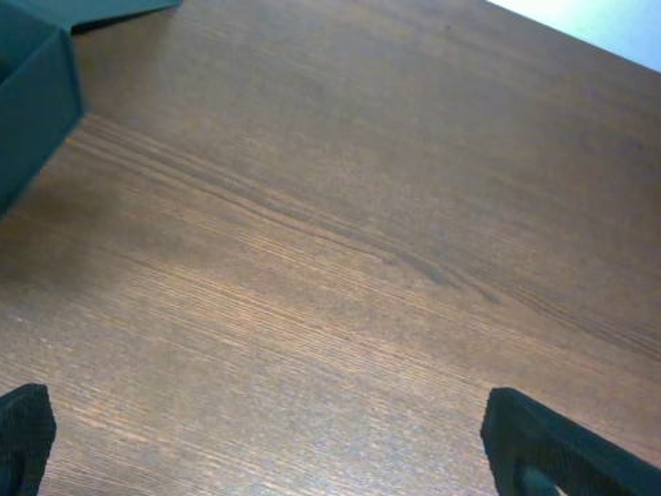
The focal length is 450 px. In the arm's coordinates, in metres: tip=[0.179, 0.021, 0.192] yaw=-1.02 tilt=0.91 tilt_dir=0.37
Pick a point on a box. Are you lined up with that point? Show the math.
Box: pixel (6, 108)
Going straight down, the gripper lands at: (192, 448)
Error right in the picture: about -0.131 m
Error up in the picture: about 0.182 m
Picture right, in the arm's axes = (cos(yaw), sin(yaw)) = (cos(-1.02), sin(-1.02)) = (0.523, -0.852)
Picture up, in the arm's axes = (-sin(yaw), cos(yaw)) = (0.852, 0.523)
Move = error right * picture right + error up * picture up = -0.131 * (0.523, -0.852) + 0.182 * (0.852, 0.523) = (0.087, 0.207) m
New position = tip + move = (0.179, 0.021) + (0.087, 0.207) = (0.266, 0.228) m
Distance to move = sqrt(0.087^2 + 0.207^2) = 0.225 m
Lined up (within 0.02 m)? 0.225 >= 0.02, so no
